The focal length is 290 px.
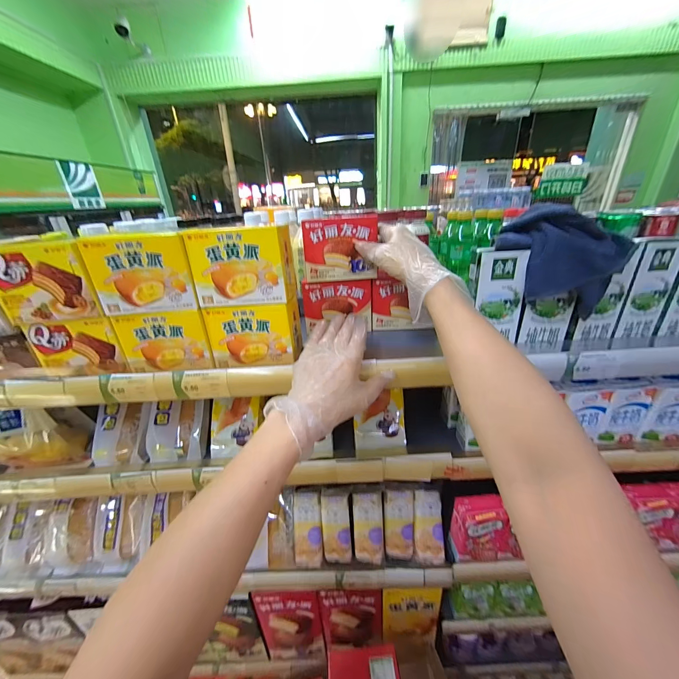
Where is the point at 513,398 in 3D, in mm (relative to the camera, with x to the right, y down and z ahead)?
(141, 48, 238)

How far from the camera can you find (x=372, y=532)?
49.1 cm

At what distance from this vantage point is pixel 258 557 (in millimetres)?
485

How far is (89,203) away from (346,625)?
244.0 centimetres

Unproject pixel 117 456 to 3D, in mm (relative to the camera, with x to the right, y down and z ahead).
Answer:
(-357, 188, 473)

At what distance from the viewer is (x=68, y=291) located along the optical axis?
0.334 metres

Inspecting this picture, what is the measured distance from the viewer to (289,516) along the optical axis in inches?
19.89

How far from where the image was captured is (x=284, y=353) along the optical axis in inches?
14.74

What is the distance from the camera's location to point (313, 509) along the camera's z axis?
0.505 m

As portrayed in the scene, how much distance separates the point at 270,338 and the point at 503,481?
28.0cm

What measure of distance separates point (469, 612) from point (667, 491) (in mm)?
388

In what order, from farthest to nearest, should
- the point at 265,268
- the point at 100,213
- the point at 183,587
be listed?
the point at 100,213, the point at 265,268, the point at 183,587

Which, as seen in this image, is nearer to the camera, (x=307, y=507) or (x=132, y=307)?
(x=132, y=307)

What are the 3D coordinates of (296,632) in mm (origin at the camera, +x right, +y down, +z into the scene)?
(-82, 561, 563)

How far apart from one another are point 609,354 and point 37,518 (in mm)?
945

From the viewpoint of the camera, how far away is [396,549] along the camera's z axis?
0.500 metres

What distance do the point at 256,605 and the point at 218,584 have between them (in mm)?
443

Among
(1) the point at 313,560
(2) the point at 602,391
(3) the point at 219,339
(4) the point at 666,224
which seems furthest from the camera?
(4) the point at 666,224

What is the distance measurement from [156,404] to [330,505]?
33.4 centimetres

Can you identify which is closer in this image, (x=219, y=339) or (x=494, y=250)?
(x=494, y=250)

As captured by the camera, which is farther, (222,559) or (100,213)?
(100,213)

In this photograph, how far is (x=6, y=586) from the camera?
51.0cm

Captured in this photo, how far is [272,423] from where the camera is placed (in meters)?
0.290
